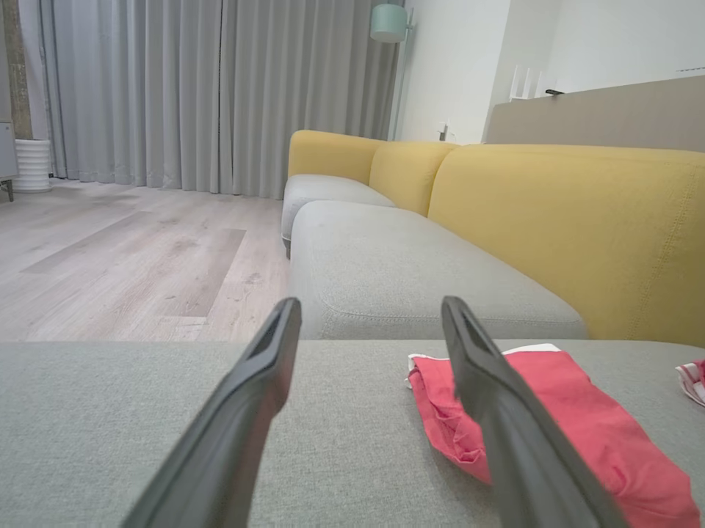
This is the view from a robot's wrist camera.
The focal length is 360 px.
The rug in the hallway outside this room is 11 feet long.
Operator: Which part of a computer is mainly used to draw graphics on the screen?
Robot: The graphics card (GPU)
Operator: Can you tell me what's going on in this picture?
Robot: Dark gripper fingers reach over a grey seat with a folded red cloth on it, in a room with a yellow and grey sofa, a wooden floor and grey curtains.
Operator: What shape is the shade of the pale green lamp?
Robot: Cylindrical
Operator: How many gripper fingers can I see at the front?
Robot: Two
Operator: What's the camera's distance to the plump yellow backrest at 596,235 (cm)? A rough figure will do. Leave out the unit.
Robot: 73
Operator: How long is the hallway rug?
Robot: The hallway rug is 11 feet long.
